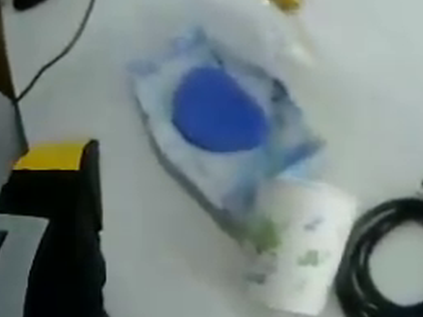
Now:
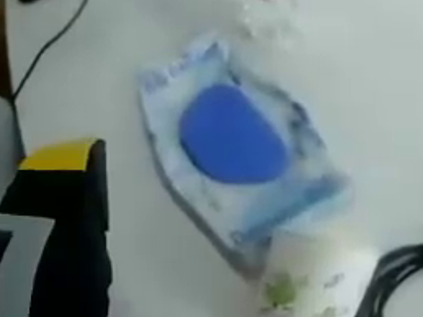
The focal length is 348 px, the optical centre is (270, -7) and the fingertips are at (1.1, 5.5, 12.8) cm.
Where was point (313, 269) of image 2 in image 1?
[293, 214]
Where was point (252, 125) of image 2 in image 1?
[235, 99]
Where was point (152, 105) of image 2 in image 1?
[145, 88]
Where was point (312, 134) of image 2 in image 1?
[292, 106]
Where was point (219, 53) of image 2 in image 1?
[205, 40]
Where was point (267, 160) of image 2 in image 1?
[249, 130]
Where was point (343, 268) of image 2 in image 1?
[322, 212]
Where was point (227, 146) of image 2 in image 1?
[214, 119]
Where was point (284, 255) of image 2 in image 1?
[266, 205]
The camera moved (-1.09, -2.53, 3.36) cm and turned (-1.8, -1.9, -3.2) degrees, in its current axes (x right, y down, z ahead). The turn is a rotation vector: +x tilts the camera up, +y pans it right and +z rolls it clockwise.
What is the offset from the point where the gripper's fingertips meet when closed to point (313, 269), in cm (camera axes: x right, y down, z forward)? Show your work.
Same point in image 1: (293, 214)
Lens distortion: too large to triangulate
Depth ~ 14.0 cm
Right of the camera ~ 2.3 cm
Down from the camera ~ 14.6 cm
From the fingertips = (right, down, depth) - fingertips = (2.3, 14.6, 14.0) - (1.1, 5.5, 12.8) = (1.2, 9.1, 1.2) cm
Between the fingers? no
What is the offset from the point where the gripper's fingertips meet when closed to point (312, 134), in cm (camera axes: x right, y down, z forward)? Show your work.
Same point in image 1: (292, 106)
Lens distortion: too large to triangulate
Depth ~ 27.4 cm
Right of the camera ~ 3.6 cm
Down from the camera ~ 11.9 cm
From the fingertips = (right, down, depth) - fingertips = (3.6, 11.9, 27.4) - (1.1, 5.5, 12.8) = (2.5, 6.4, 14.6) cm
Between the fingers? no
